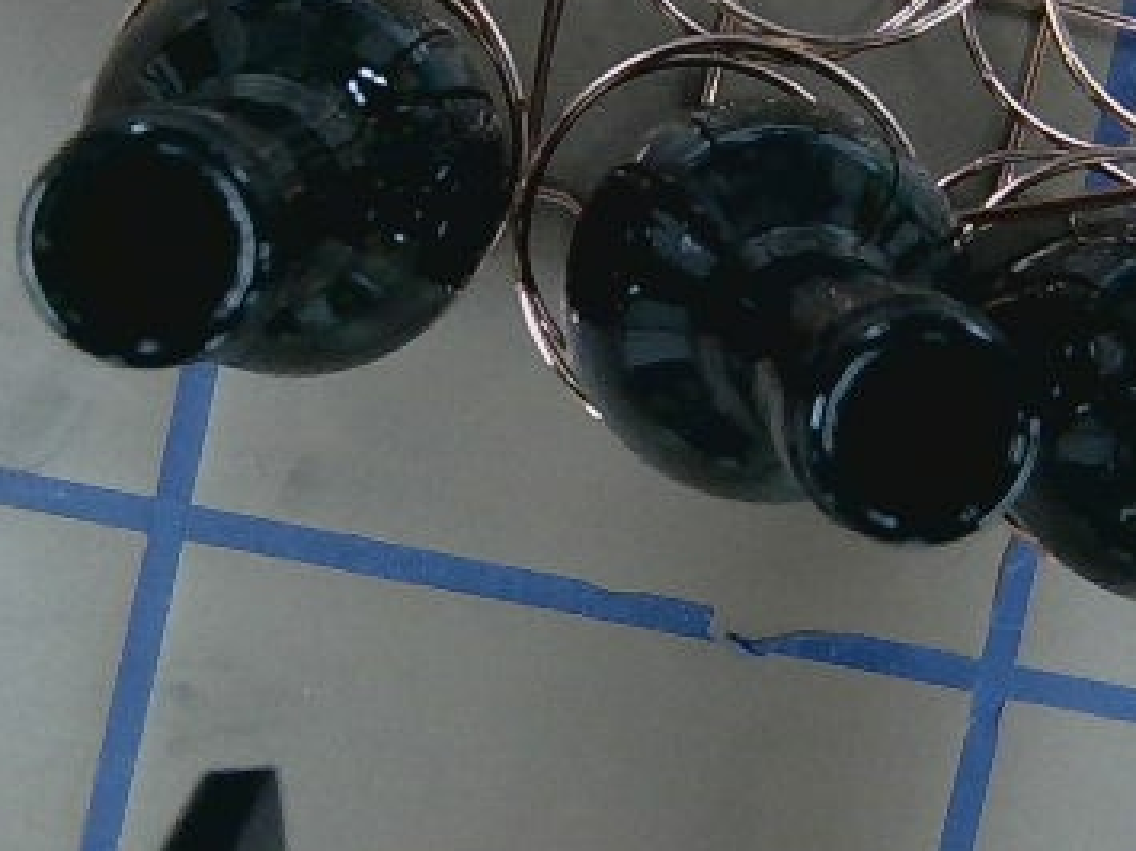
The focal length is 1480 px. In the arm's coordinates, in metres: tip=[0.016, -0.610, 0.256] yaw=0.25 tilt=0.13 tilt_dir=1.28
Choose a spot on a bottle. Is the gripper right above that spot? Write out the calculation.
Bottle: pixel (283, 183)
Going straight down, the gripper lands at: (603, 470)
Offset right in the image ≈ -0.047 m
Offset up in the image ≈ 0.068 m
Image right, in the arm's axes = (cos(yaw), sin(yaw)) = (cos(0.25), sin(0.25)) = (0.969, 0.247)
Image up, in the arm's axes = (-sin(yaw), cos(yaw)) = (-0.247, 0.969)
Move = offset right * image right + offset up * image up = -0.047 * (0.969, 0.247) + 0.068 * (-0.247, 0.969) = (-0.062, 0.054) m
New position = tip + move = (0.016, -0.610) + (-0.062, 0.054) = (-0.046, -0.556) m
Length of the move = sqrt((-0.062)^2 + 0.054^2) = 0.082 m
Lined up (within 0.02 m)? 0.082 >= 0.02, so no
